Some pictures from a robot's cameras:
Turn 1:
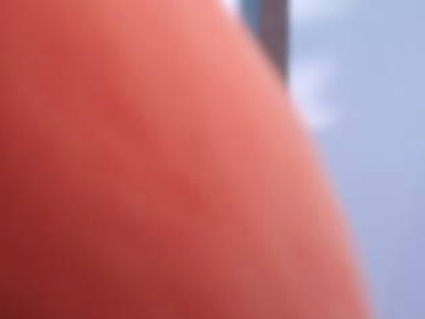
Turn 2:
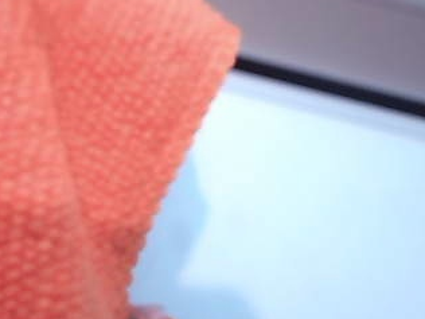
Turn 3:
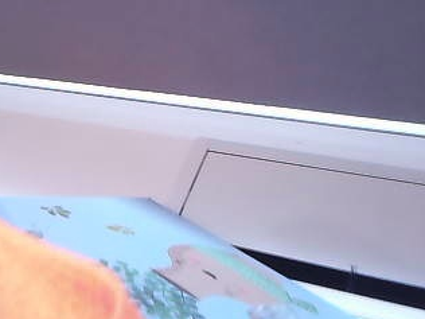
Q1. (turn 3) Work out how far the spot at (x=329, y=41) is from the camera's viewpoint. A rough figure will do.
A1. 406 mm or so.

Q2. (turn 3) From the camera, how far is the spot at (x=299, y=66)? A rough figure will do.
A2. Close to 431 mm.

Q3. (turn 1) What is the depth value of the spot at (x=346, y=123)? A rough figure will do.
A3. About 203 mm from the camera.

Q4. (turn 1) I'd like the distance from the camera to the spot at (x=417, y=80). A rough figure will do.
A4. About 196 mm from the camera.

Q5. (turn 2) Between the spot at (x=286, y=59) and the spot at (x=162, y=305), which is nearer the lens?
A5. It's the spot at (x=162, y=305).

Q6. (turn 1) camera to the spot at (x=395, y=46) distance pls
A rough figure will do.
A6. Depth: 206 mm.

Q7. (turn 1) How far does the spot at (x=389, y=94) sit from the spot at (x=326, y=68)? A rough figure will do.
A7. roughly 27 mm

